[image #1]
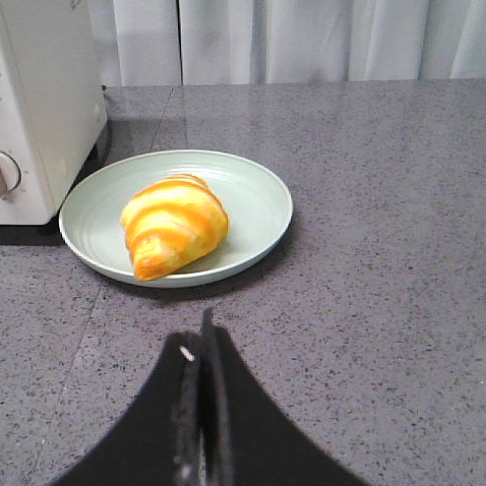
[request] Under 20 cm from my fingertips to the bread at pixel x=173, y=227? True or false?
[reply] False
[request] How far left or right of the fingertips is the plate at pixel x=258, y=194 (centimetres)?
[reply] The off-center distance of the plate at pixel x=258, y=194 from the gripper centerline is 5.8 cm right.
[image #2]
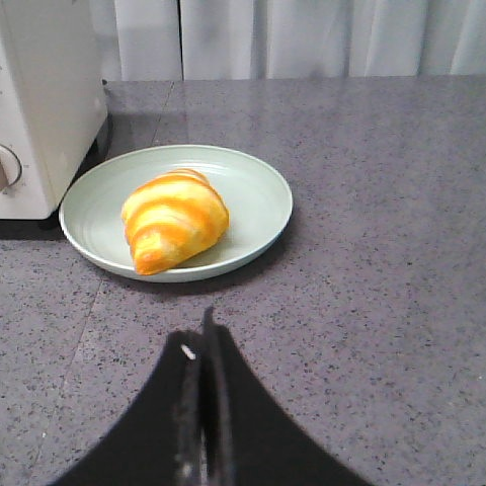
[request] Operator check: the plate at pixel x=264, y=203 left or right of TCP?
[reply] From the hand's current position, the plate at pixel x=264, y=203 is to the right.
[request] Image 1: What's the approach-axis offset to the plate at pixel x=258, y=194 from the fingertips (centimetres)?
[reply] The forward distance from the fingertips along the gripper's pointing direction to the plate at pixel x=258, y=194 is 34.0 cm.
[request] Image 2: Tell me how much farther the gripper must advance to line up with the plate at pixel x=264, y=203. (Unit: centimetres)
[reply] Along the gripper's pointing direction, the plate at pixel x=264, y=203 lies ahead of the fingertips by 32.1 cm.
